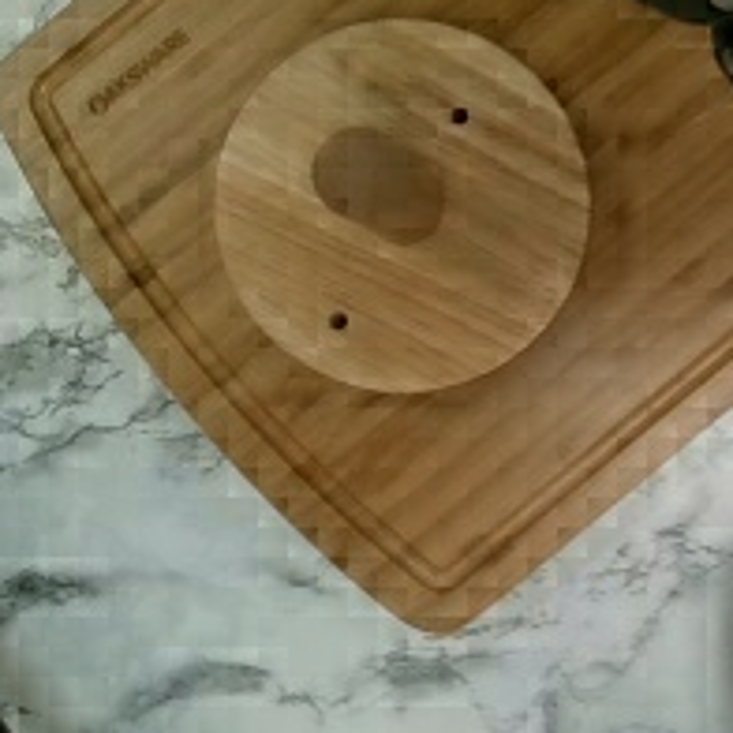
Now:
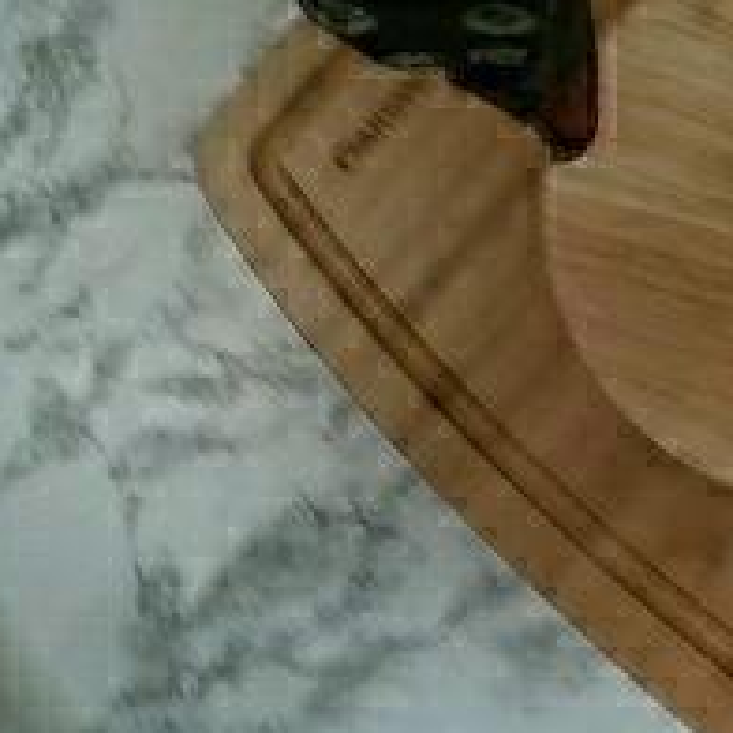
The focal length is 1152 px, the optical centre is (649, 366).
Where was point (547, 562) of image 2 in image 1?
[195, 393]
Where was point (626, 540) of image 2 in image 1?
[249, 388]
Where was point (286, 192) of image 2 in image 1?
[51, 119]
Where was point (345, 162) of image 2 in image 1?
[95, 107]
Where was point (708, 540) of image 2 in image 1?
[301, 395]
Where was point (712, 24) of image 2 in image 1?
[345, 71]
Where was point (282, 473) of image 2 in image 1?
[29, 307]
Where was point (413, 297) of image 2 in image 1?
[129, 208]
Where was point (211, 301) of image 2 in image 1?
out of view
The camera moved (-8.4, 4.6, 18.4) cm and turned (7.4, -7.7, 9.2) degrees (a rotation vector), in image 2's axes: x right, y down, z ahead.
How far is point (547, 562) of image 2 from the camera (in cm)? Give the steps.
Match in image 1: (195, 393)
Lens distortion: small
With the camera's turn undone = (195, 393) rotated by (-7.4, 7.7, -9.2) degrees = (382, 597)
Disparity in x = 382 - 547 = -165 px
Pixels from centre = 382 - 649 = -267 px
Depth = (focal length · move right - pixels from centre · move ahead) / disparity = (1152 · (-8.4) - (-267) · 18.4) / (-165) = (-9676.8 - (-4912.8)) / (-165) = -4764 / (-165) = 28.9 cm
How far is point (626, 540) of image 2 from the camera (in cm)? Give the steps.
Match in image 1: (249, 388)
Lens distortion: small
With the camera's turn undone = (249, 388) rotated by (-7.4, 7.7, -9.2) degrees = (431, 585)
Disparity in x = 431 - 626 = -195 px
Pixels from centre = 431 - 649 = -218 px
Depth = (focal length · move right - pixels from centre · move ahead) / disparity = (1152 · (-8.4) - (-218) · 18.4) / (-195) = (-9676.8 - (-4011.2)) / (-195) = -5665.6 / (-195) = 29.1 cm
